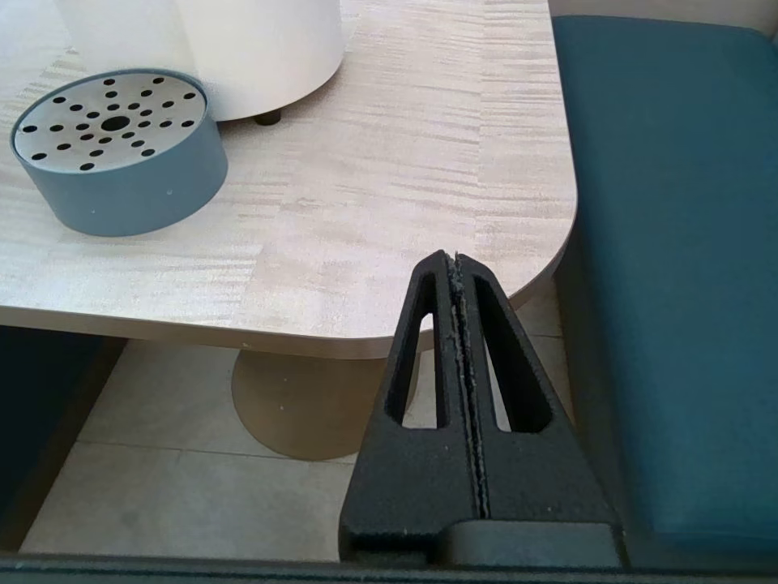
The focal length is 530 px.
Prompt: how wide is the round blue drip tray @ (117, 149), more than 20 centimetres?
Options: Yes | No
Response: No

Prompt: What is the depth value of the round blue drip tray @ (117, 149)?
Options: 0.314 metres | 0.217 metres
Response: 0.314 metres

